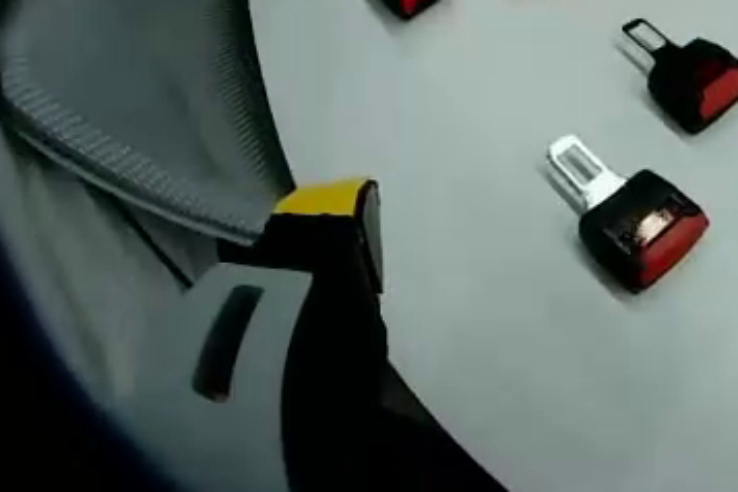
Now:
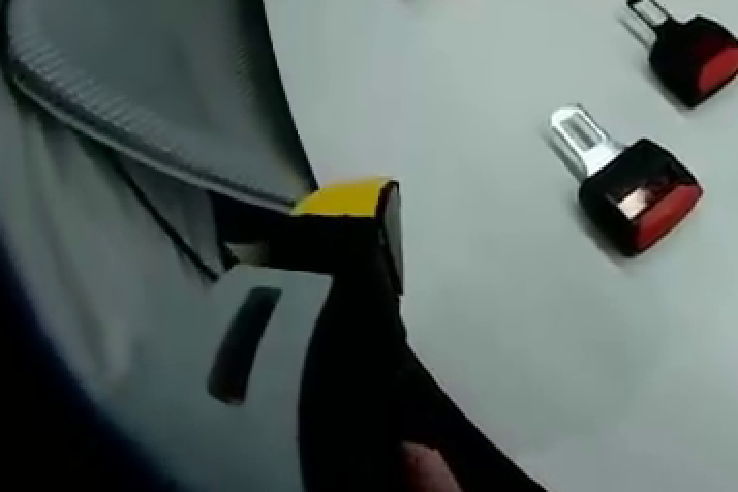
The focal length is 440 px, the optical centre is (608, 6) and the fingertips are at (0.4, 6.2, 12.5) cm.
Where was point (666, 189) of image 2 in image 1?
[670, 221]
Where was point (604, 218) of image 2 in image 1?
[606, 253]
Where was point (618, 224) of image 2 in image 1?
[621, 260]
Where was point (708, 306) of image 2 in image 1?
[719, 340]
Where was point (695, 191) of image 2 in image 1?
[701, 222]
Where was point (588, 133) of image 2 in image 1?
[586, 165]
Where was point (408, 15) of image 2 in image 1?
[399, 50]
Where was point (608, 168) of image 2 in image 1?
[609, 201]
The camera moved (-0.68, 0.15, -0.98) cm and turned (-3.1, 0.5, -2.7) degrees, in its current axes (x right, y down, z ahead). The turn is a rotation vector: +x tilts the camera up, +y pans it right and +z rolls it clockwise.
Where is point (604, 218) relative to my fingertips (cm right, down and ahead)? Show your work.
In image 1: (606, 253)
Lens distortion: too large to triangulate
Depth ≈ 20.4 cm
Right of the camera ≈ -0.2 cm
Down from the camera ≈ 10.7 cm
From the fingertips = (right, down, depth) - fingertips = (-0.2, 10.7, 20.4) - (0.4, 6.2, 12.5) = (-0.6, 4.5, 7.9) cm
Between the fingers? no
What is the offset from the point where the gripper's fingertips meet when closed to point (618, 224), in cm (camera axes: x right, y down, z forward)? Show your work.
In image 1: (621, 260)
Lens distortion: too large to triangulate
Depth ≈ 19.9 cm
Right of the camera ≈ 0.5 cm
Down from the camera ≈ 10.9 cm
From the fingertips = (right, down, depth) - fingertips = (0.5, 10.9, 19.9) - (0.4, 6.2, 12.5) = (0.1, 4.7, 7.4) cm
Between the fingers? no
